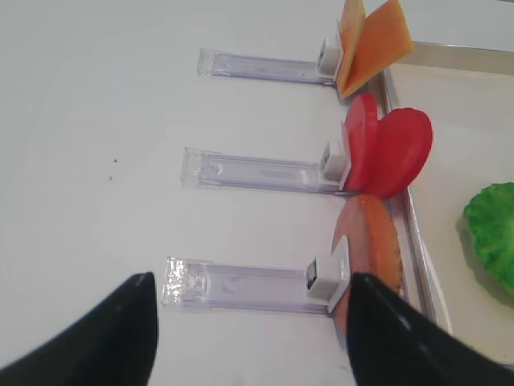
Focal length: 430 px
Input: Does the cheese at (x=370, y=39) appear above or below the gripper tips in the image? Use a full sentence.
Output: The cheese at (x=370, y=39) appears above the gripper tips in the image.
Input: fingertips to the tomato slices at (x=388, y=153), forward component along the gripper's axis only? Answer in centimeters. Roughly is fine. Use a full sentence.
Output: For the fingertips to be even with the tomato slices at (x=388, y=153), the arm must advance 23 centimeters.
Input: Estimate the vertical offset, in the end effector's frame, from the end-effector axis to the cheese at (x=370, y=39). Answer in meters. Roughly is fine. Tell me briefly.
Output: It's 0.05 meters up in the gripper's frame.
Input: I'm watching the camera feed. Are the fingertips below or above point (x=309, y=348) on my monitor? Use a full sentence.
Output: In the photo, the fingertips are above point (x=309, y=348).
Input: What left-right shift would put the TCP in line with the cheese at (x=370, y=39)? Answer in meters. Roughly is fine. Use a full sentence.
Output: Measured left/right from the fingertips, the cheese at (x=370, y=39) sits 0.13 meters right.
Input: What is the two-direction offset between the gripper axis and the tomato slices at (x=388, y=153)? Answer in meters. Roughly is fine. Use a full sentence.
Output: It's 0.11 meters right and 0.03 meters down in the gripper's frame.
